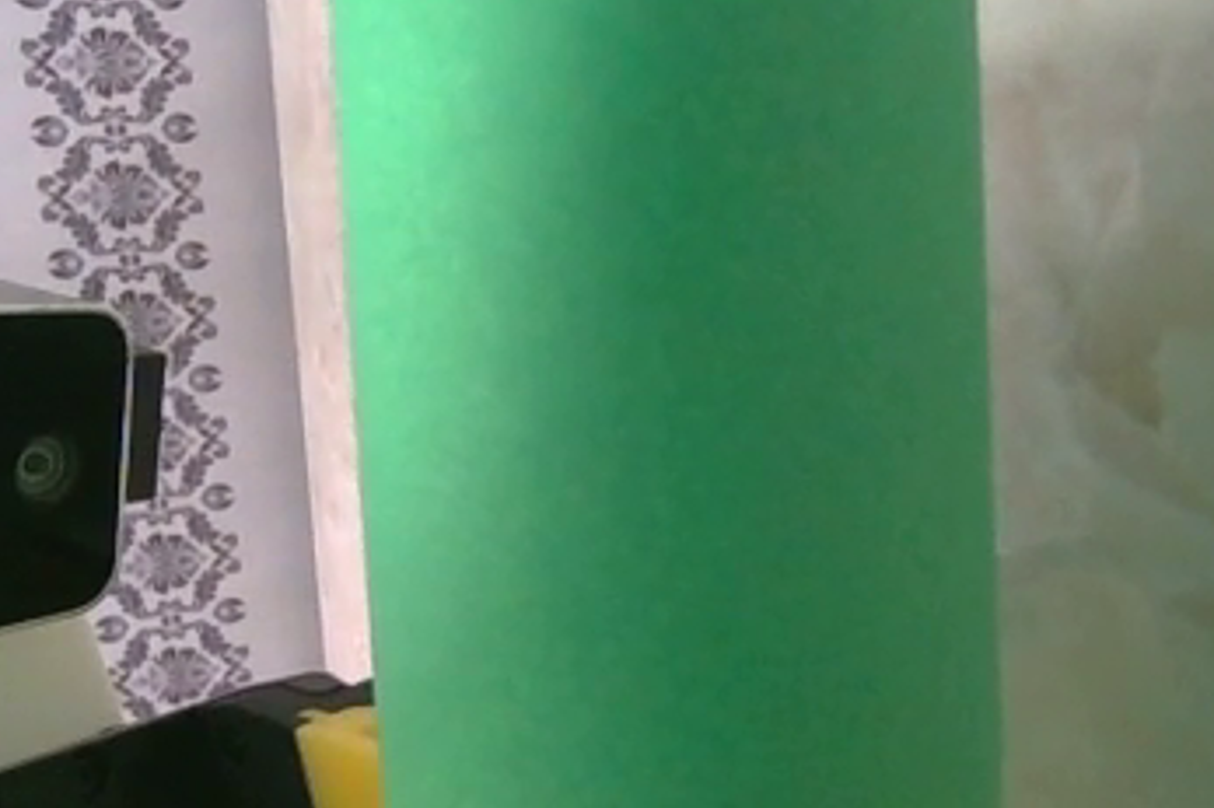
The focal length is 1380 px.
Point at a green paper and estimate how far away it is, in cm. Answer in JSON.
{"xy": [655, 40], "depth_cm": 5.9}
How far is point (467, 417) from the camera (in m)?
0.064
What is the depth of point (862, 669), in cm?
6.4
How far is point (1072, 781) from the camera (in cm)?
14.8
